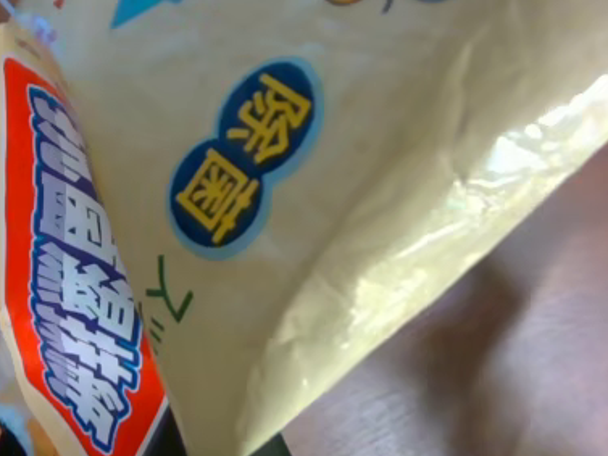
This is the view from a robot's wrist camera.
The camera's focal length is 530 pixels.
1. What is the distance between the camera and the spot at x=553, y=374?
The camera is 43.2 cm from the spot at x=553, y=374.
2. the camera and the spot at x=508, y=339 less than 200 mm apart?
no
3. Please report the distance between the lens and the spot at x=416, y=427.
Depth: 38.0 cm.
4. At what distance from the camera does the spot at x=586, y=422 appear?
It's about 45.9 cm away.
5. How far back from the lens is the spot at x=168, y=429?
It's 7.4 cm away.
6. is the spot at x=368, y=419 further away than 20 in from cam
no
